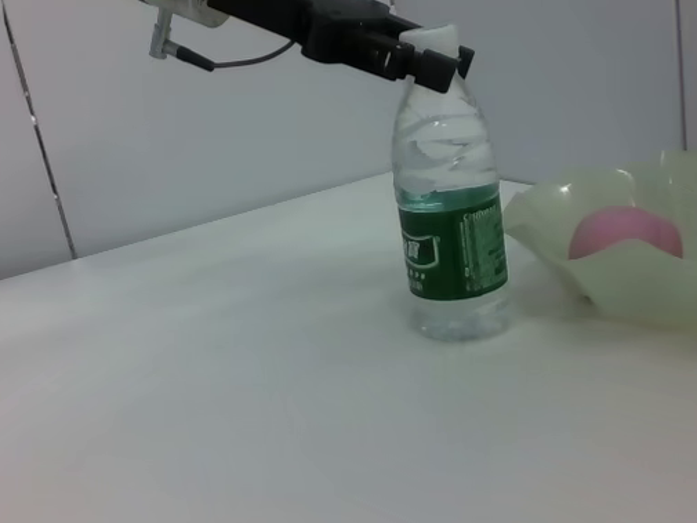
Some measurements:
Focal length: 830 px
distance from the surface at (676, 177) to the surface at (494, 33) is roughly 278 millimetres
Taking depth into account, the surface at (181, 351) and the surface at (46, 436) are 110 millimetres apart.
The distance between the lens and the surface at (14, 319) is 681 millimetres.
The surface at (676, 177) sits 588 millimetres from the camera.
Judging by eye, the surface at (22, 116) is 805 millimetres from the camera.
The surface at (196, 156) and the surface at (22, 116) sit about 174 millimetres from each other.
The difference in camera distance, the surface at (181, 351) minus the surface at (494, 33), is -245 millimetres.
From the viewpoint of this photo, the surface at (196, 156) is 888 millimetres away.
